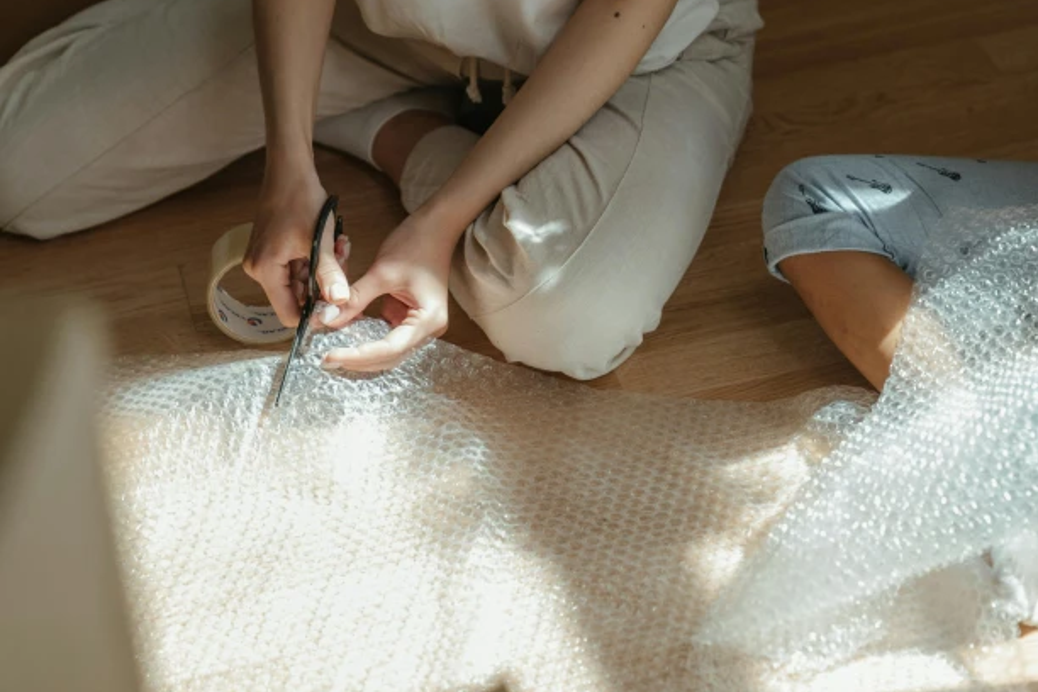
Give me the depth of the roll of tape @ (234, 309). Report lengths in metres.
That's 1.91m.

Could you work out the distance between the roll of tape @ (234, 309) and the scissors @ (311, 287)? Report lengths in metres.
The distance is about 0.16m.

What's the camera depth reading for the scissors @ (311, 287)? Report lengths in metres.
That's 1.78m.

how far between the surface at (167, 625) and the surface at (275, 16)
Report lengths in metres.
That's roughly 0.58m.

The surface at (275, 16) vs the surface at (167, 625), which is nearer the lens?
It's the surface at (167, 625).

Does the surface at (530, 314) lie beyond 3m of the camera?
no

